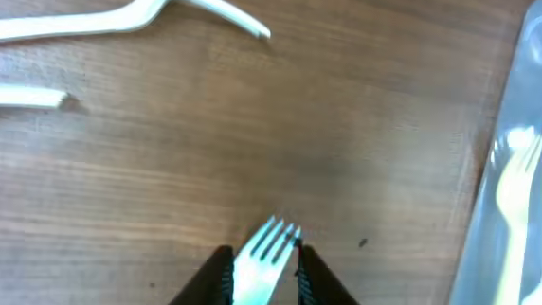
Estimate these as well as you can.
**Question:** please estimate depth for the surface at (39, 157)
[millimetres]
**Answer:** About 122 mm.

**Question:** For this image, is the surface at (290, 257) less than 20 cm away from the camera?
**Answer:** Yes.

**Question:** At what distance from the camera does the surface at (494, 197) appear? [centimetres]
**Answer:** About 20.1 cm.

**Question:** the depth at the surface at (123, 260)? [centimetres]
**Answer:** About 13.5 cm.

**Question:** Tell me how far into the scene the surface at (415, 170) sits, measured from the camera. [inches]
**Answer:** About 7.1 in.

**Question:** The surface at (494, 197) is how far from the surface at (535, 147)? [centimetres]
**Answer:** About 4.8 cm.

